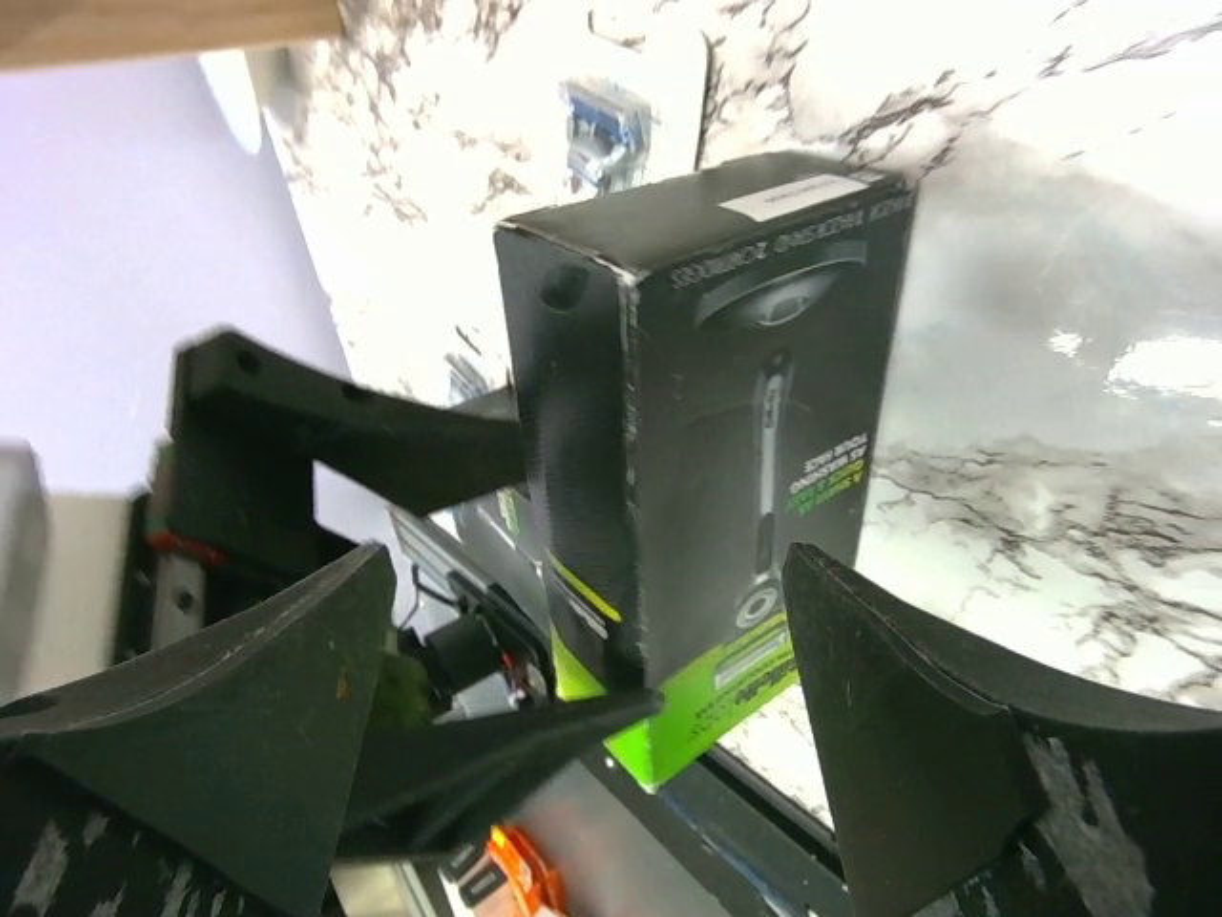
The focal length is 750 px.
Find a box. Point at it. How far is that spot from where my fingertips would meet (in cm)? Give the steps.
Where the fingertips would meet: at (585, 562), depth ≈ 14.9 cm
Box: at (701, 319), depth ≈ 16.6 cm
Ahead = object depth - fingertip depth = 16.6 - 14.9 = 1.7 cm
Right of the fingertips ≈ 2.5 cm
Down from the fingertips ≈ -5.1 cm
Straight-line distance = sqrt(ahead^2 + right^2 + down^2) = sqrt(1.7^2 + 2.5^2 + (-5.1)^2) = 5.9 cm
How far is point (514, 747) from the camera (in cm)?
19.2
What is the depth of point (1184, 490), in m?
0.17
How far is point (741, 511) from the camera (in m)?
0.21
